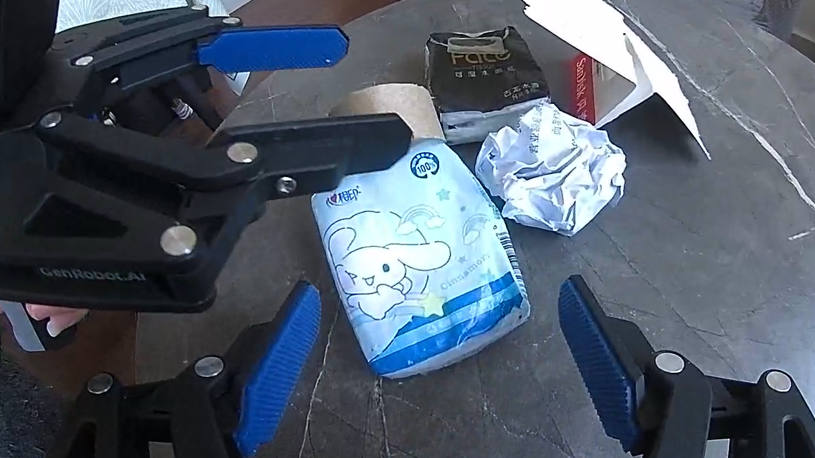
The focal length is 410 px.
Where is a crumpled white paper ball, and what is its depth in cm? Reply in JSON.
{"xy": [556, 177], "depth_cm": 13.8}
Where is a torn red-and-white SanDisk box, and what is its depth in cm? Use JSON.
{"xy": [600, 77], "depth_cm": 19.0}
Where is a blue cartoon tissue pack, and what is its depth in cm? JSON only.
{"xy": [420, 257], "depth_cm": 13.3}
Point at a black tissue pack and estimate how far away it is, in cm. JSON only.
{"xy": [486, 72], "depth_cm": 19.9}
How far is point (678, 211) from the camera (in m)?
0.156
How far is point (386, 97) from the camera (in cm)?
13.3
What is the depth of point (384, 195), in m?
0.147
